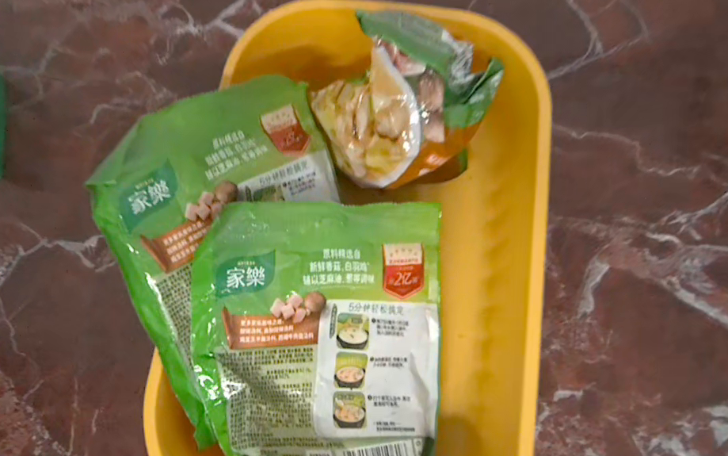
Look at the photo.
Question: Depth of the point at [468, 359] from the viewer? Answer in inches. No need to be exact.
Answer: Looking through the camera, the point at [468, 359] is about 12 inches away.

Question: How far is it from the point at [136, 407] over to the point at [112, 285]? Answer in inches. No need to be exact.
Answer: The vector from the point at [136, 407] to the point at [112, 285] has a length of 3 inches.

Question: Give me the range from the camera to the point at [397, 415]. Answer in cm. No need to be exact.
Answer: The estimated depth of the point at [397, 415] from the camera is 28 centimetres.

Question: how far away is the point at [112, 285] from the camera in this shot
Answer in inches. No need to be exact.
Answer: The point at [112, 285] sits 12 inches from the camera.

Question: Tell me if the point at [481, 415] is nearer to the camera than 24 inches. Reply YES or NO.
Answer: YES

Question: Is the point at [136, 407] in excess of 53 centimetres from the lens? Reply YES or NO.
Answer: NO

